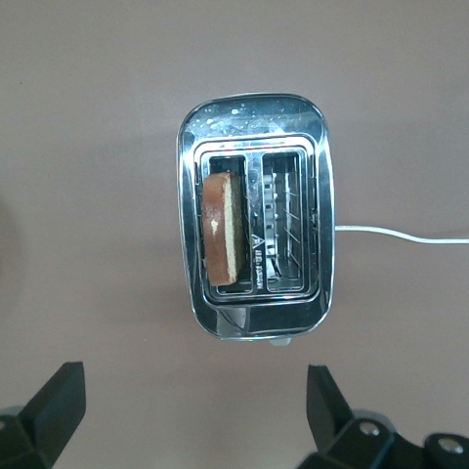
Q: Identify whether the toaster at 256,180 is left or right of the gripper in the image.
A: Right
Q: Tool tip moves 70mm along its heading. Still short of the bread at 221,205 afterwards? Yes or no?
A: Yes
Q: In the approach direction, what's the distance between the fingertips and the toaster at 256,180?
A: 22.1cm
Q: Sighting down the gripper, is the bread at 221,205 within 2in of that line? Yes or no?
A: No
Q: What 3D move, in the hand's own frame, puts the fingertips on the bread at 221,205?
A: 0.9cm to the right, 6.6cm up, 17.2cm forward
